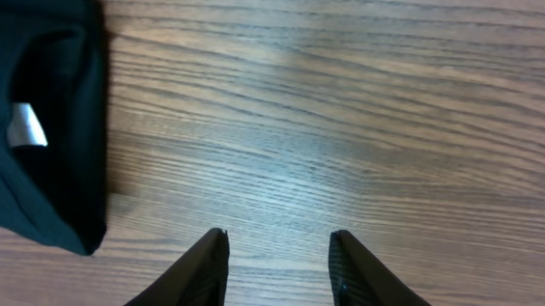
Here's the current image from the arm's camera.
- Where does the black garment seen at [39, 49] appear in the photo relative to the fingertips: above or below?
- In the photo, the black garment seen at [39, 49] is above the fingertips.
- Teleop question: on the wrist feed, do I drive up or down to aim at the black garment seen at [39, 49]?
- Nudge it up.
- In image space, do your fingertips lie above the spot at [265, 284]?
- Yes.
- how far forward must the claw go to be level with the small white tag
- Roughly 11.1 centimeters ahead of the tips.
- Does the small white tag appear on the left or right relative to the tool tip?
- Left, as far as I can tell.
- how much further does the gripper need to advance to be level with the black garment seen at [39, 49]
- Roughly 11.6 centimeters.
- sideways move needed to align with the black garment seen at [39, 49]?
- From here, 14.3 centimeters to the left.
